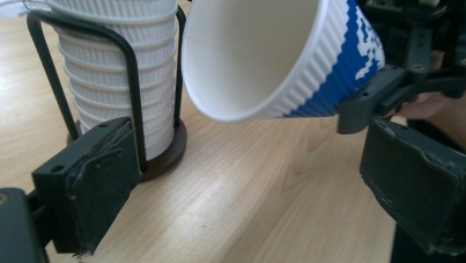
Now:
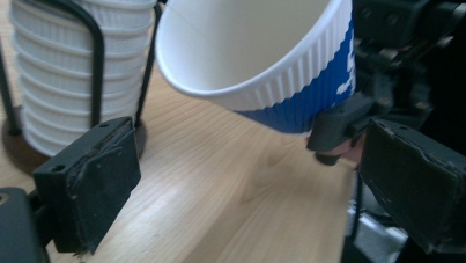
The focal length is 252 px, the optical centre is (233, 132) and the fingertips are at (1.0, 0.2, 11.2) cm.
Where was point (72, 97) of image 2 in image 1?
[116, 110]
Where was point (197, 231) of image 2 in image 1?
[241, 220]
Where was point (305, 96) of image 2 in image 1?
[326, 91]
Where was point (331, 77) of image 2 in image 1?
[347, 66]
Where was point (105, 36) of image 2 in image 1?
[136, 51]
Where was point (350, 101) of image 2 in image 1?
[376, 78]
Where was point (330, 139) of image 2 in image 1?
[358, 123]
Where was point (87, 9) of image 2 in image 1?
[117, 31]
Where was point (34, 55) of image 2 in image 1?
[81, 77]
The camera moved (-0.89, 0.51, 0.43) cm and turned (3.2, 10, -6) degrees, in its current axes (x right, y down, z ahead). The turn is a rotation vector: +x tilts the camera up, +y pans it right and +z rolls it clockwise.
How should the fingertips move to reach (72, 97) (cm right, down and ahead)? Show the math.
Same point in image 1: (116, 110)
Lens distortion: small, but the parallax is too slight for a reliable depth
Depth ≈ 15.7 cm
Right of the camera ≈ -10.2 cm
Down from the camera ≈ -2.2 cm
Offset = (right, down, depth) - fingertips = (-10.2, -2.2, 15.7) - (1.0, 0.2, 11.2) = (-11.2, -2.4, 4.5) cm
If I closed now, would that point be between the fingertips? no
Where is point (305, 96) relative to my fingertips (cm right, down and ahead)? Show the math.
Same point in image 1: (326, 91)
Lens distortion: small
Corrected for the turn = (326, 91) rotated by (-3.2, -10, 6) degrees = (281, 114)
Parallax in x = 281 - 305 = -24 px
Pixels from centre = 281 - 233 = 48 px
Depth = (focal length · move right - pixels from centre · move ahead) / parallax = (252 · (-0.89) - 48 · 0.43) / (-24) = (-224.28 - 20.64) / (-24) = -244.92 / (-24) = 10.2 cm
Right of the camera = (x - centre x) · depth / focal length = (305 - 233) · 10.2 / 252 = 2.9 cm
Down from the camera = (y - centre y) · depth / focal length = (96 - 132) · 10.2 / 252 = -1.5 cm
Offset = (right, down, depth) - fingertips = (2.9, -1.5, 10.2) - (1.0, 0.2, 11.2) = (1.9, -1.7, -1.0) cm
If I closed now, would that point be between the fingertips? no
